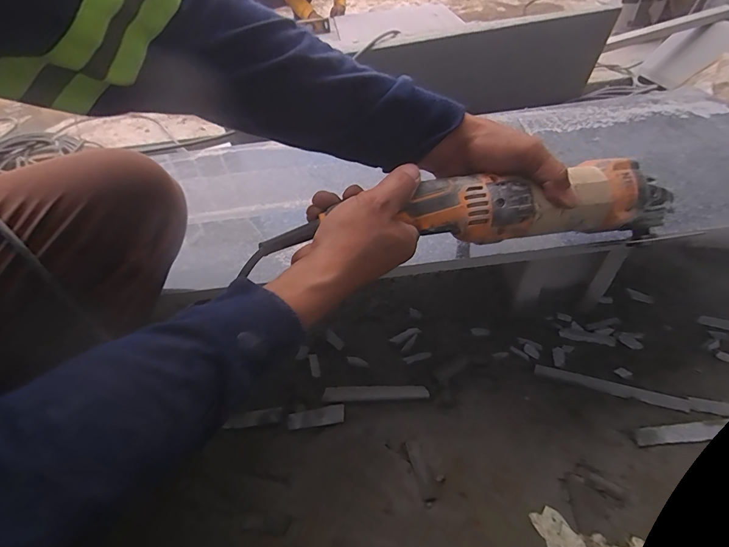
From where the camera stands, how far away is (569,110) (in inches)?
27.76

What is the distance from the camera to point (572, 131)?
65.8 cm

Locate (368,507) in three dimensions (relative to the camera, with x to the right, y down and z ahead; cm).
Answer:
(0.4, 27.7, 45.4)

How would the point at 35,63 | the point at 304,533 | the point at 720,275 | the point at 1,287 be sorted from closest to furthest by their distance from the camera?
the point at 35,63
the point at 1,287
the point at 304,533
the point at 720,275

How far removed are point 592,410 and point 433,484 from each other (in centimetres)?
24.1

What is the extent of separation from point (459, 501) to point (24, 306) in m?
0.47

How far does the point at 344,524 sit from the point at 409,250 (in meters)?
0.34

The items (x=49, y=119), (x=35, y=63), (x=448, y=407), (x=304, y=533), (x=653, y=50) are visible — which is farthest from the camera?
(x=49, y=119)

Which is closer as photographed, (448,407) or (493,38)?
(448,407)

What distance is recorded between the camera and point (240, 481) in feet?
1.59

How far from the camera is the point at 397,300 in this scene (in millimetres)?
683

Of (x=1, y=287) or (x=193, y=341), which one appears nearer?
(x=193, y=341)

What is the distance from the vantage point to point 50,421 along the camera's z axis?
0.20m

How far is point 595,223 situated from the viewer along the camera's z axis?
377 millimetres

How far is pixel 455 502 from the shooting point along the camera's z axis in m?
0.45

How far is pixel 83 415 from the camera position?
0.676 ft

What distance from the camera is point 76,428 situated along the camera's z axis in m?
0.20

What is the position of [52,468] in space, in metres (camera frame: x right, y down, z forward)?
(-0.154, 0.096, 0.189)

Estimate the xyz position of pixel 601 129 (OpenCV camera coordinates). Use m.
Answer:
(0.400, -0.244, 0.651)

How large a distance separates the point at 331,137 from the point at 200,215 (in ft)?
1.00

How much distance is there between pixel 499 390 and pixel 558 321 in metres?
0.17

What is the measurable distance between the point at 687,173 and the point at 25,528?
0.76m

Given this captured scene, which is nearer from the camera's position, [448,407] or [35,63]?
[35,63]
